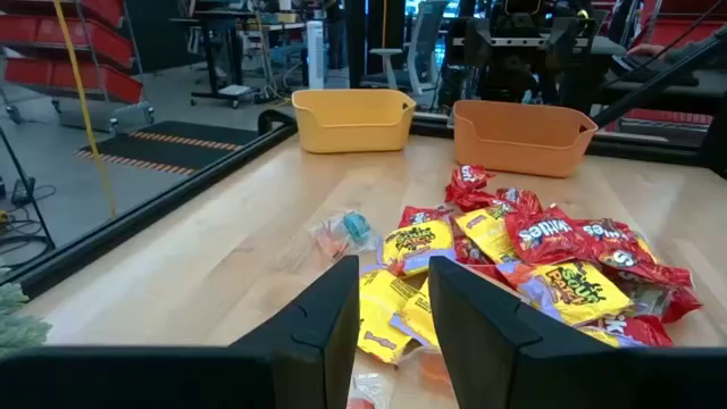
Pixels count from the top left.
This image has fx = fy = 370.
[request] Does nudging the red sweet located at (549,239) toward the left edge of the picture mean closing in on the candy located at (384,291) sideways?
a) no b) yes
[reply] b)
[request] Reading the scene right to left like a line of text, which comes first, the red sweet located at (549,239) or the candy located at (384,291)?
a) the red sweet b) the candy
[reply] a)
